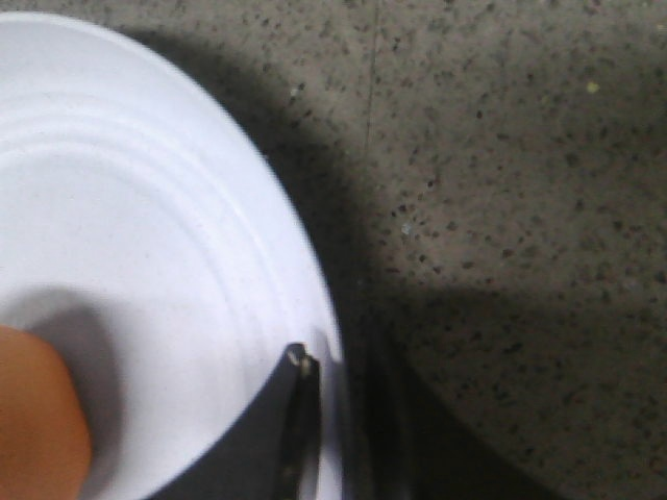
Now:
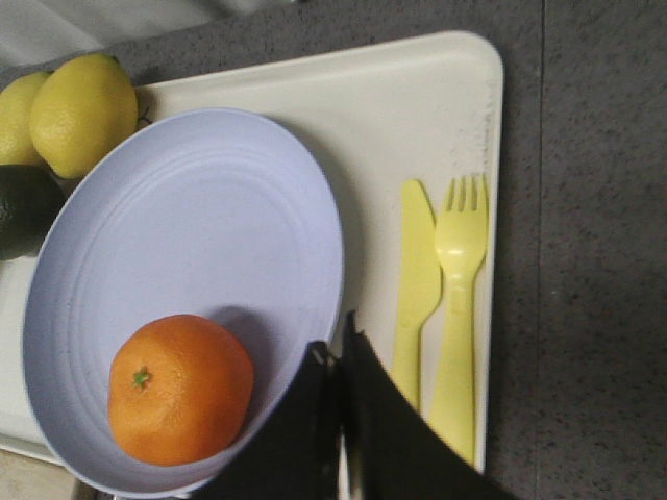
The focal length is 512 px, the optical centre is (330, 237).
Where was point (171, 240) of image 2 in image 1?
out of view
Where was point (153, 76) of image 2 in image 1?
out of view
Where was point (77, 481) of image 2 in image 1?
out of view
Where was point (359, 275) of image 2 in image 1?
out of view
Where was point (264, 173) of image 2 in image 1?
out of view
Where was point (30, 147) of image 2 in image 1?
out of view
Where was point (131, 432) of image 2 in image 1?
out of view
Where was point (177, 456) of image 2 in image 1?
out of view
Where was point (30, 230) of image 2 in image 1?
out of view
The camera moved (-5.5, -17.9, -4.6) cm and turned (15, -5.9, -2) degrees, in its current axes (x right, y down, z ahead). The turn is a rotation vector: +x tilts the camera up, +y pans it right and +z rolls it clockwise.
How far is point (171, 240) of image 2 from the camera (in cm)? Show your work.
Match in image 1: out of view, so can't triangulate
Estimated depth ≈ 34.1 cm
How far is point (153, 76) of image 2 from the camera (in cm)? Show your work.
Match in image 1: out of view, so can't triangulate
Estimated depth ≈ 40.2 cm
